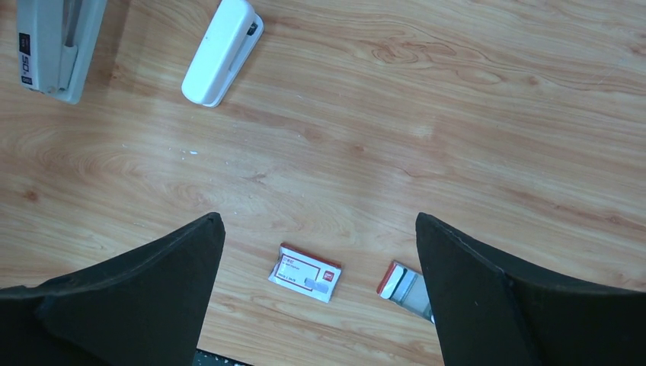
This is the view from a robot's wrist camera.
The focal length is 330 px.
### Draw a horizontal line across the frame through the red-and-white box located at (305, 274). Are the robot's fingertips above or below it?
above

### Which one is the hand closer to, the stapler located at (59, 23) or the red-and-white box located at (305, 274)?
the red-and-white box

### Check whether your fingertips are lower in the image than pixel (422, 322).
no

